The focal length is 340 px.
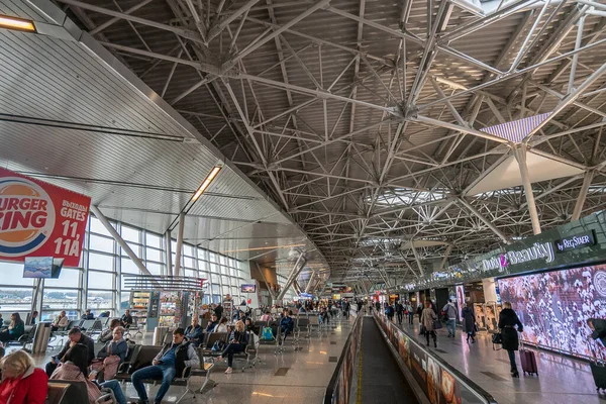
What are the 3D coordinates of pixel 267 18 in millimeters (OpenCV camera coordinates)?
(-943, -4823, 8938)

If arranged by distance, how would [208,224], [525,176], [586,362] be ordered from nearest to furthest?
[586,362], [525,176], [208,224]

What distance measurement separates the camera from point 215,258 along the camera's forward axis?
120 ft

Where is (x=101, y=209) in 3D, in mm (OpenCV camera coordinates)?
(-11474, 431, 19344)

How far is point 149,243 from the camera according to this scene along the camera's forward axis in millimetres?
25406

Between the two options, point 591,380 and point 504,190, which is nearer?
point 591,380

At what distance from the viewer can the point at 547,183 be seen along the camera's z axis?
2742 centimetres

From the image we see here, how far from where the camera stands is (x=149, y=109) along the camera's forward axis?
9141mm

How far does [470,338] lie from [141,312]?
18.3 metres

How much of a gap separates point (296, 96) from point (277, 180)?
649 cm

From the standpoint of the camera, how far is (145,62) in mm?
10086

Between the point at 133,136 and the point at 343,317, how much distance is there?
127 feet

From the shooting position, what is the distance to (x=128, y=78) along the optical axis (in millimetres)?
7809

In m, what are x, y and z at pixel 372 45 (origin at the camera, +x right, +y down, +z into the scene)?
(2.13, -4.79, 10.44)

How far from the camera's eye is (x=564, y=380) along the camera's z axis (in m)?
8.35

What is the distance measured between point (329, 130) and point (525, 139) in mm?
8285

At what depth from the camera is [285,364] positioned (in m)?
10.2

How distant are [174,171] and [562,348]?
51.4 ft

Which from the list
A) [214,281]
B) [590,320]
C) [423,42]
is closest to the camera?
[590,320]

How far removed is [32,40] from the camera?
6816 millimetres

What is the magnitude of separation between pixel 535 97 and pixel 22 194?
1961cm

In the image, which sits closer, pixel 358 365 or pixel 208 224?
pixel 358 365

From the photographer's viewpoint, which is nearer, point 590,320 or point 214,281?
point 590,320
